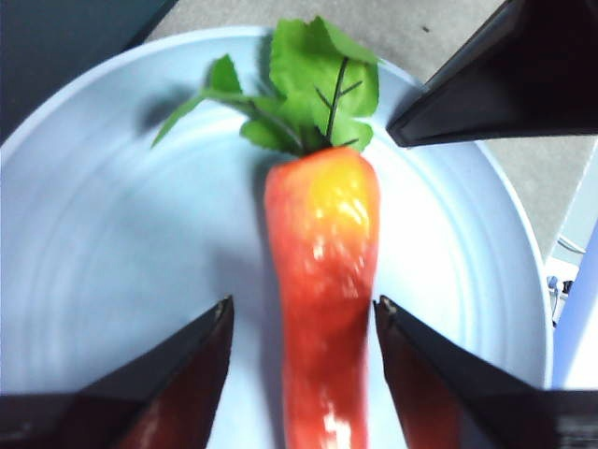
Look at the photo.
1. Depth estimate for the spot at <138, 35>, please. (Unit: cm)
About 19.4 cm.
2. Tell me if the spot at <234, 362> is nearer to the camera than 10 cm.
No.
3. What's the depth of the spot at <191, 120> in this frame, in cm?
About 17.3 cm.
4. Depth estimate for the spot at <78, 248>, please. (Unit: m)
About 0.147 m.
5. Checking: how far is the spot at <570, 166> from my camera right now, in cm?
About 25.3 cm.
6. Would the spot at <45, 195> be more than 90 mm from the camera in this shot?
Yes.
